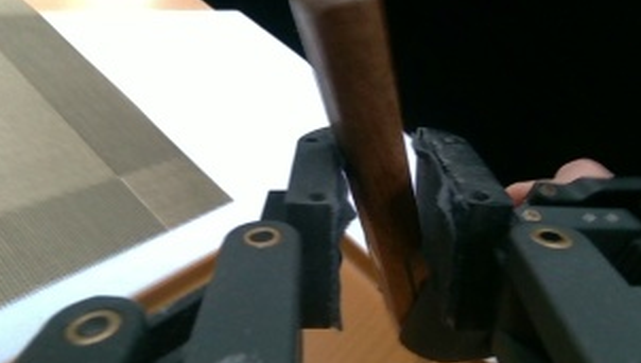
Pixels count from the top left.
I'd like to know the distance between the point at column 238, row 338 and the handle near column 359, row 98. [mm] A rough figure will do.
about 62 mm

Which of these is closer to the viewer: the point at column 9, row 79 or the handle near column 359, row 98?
the handle near column 359, row 98

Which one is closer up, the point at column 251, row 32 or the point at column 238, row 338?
the point at column 238, row 338

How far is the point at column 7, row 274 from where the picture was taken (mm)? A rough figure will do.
about 218 mm

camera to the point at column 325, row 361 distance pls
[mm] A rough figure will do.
about 244 mm

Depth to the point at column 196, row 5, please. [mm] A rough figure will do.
about 578 mm

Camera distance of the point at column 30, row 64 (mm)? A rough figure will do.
about 339 mm

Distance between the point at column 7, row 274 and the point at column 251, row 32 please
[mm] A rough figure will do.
about 390 mm

